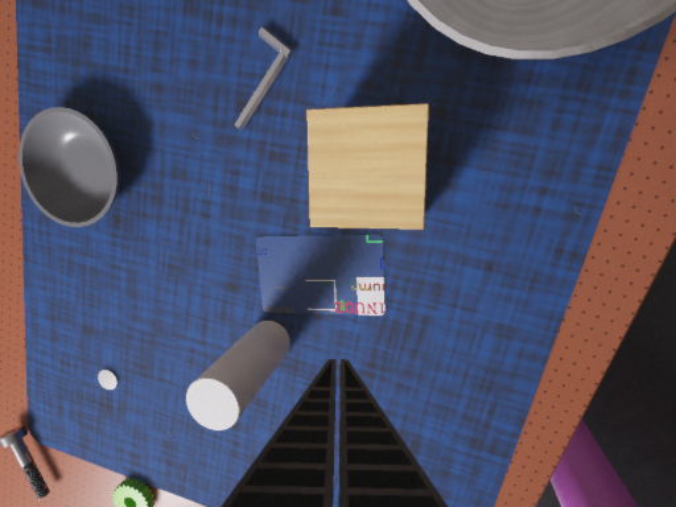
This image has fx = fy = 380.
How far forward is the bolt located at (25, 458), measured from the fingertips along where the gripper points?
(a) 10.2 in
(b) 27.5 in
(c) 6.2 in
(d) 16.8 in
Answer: c
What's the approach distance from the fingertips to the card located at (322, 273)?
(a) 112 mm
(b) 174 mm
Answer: a
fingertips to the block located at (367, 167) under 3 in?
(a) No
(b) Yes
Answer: a
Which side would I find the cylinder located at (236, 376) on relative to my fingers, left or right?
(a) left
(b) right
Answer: a
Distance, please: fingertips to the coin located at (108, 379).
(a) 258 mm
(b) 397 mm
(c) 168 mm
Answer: a
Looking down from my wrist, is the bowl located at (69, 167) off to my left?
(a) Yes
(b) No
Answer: a
